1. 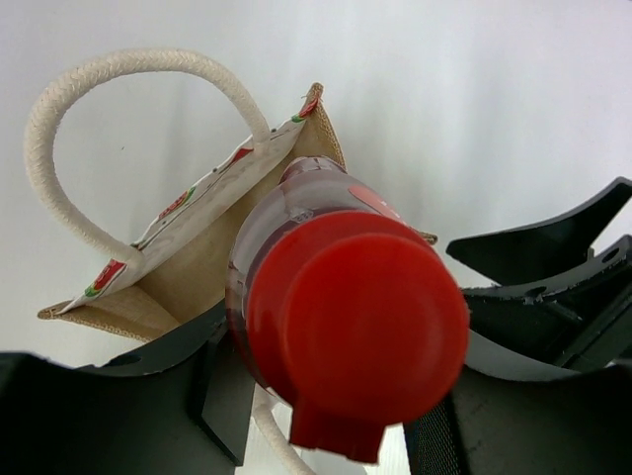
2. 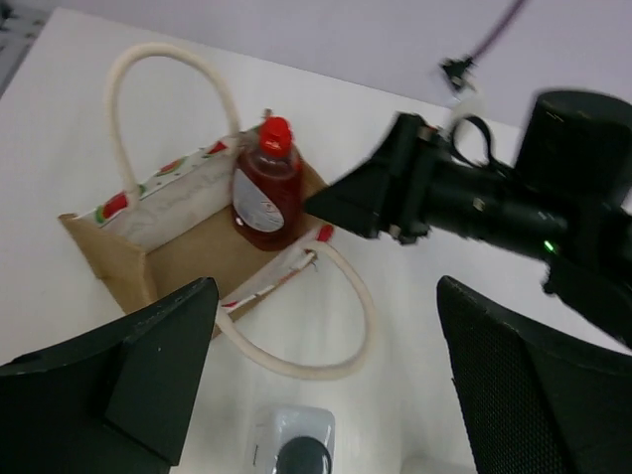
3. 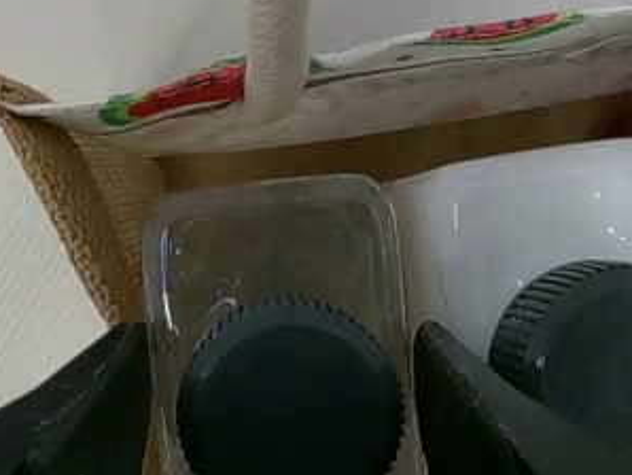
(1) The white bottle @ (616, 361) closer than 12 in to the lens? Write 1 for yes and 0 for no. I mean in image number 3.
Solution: 1
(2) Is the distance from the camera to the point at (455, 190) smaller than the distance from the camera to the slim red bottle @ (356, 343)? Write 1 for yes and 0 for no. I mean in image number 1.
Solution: 0
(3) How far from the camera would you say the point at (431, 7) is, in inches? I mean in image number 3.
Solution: Around 12.0 in.
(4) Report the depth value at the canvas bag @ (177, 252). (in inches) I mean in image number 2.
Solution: That's 18.3 in.
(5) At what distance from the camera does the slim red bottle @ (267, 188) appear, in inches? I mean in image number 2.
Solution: It's roughly 14.6 in from the lens.
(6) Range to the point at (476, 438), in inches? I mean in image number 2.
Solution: Maybe 4.3 in.
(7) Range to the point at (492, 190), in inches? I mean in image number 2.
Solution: Approximately 11.2 in.
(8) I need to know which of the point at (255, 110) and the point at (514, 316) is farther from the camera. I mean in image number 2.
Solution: The point at (255, 110) sits farther back.
